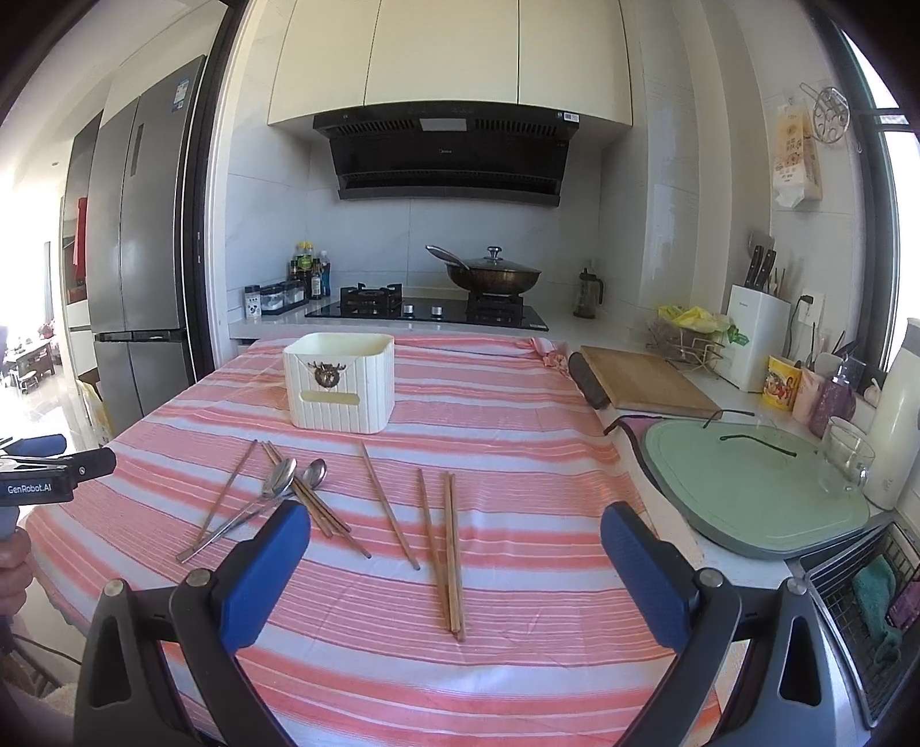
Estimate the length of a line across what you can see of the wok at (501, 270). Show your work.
Physical size ≈ 29.5 cm
Endpoints: (447, 269), (540, 271)
Size in pixels = √((540 - 447)² + (271 - 269)²) = 93 px
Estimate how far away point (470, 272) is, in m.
1.019
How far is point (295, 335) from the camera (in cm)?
93.8
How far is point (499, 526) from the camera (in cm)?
36.2
